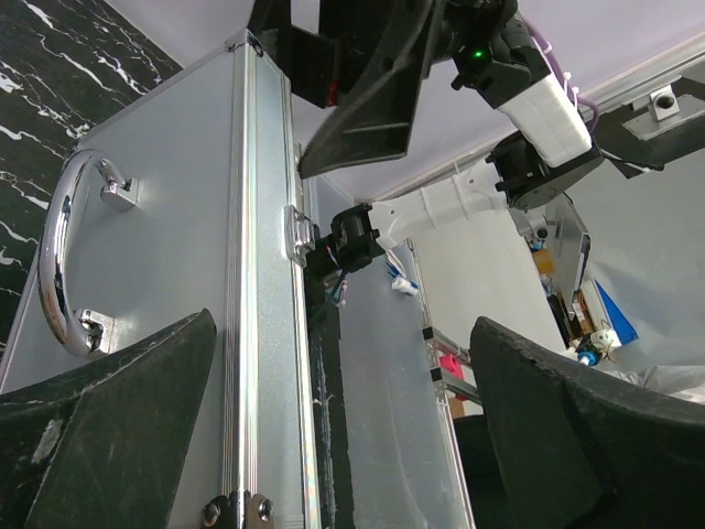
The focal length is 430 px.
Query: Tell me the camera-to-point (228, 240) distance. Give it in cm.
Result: 17 cm
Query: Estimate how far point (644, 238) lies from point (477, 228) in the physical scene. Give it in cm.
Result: 94 cm
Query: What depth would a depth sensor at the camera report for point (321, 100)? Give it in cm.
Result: 33 cm
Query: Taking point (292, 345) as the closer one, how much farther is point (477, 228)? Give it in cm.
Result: 257 cm
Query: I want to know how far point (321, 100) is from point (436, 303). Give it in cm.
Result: 249 cm
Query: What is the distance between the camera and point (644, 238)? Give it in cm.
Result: 247 cm
